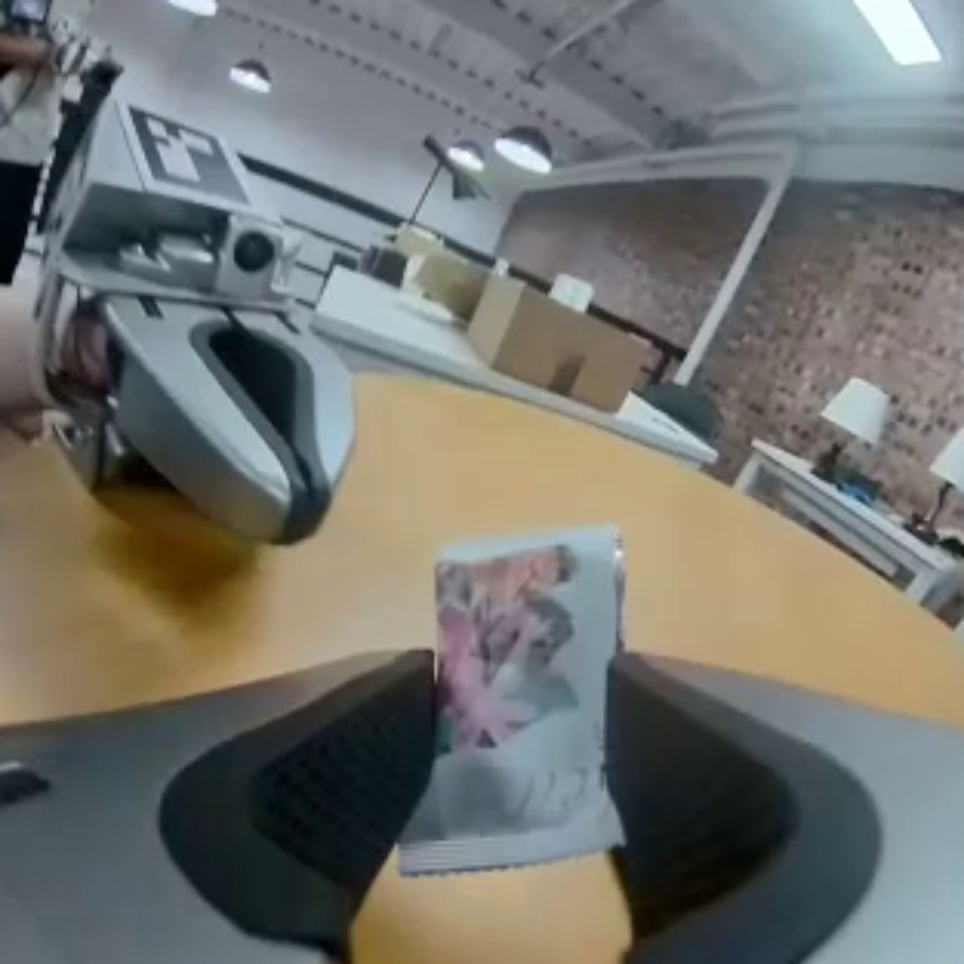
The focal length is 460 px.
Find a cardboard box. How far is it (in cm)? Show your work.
Location: (525, 337)
Endpoints: (535, 383), (571, 311)
Span in the image = sqrt((571 - 535)^2 + (383 - 311)^2) = 80 px
Physical span: about 11.7 cm
Distance = focal length * physical span / span in the image = 460 * 11.7 / 80 = 67.3 cm
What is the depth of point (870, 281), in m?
1.968
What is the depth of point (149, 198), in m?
0.128
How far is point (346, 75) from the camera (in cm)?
428.2
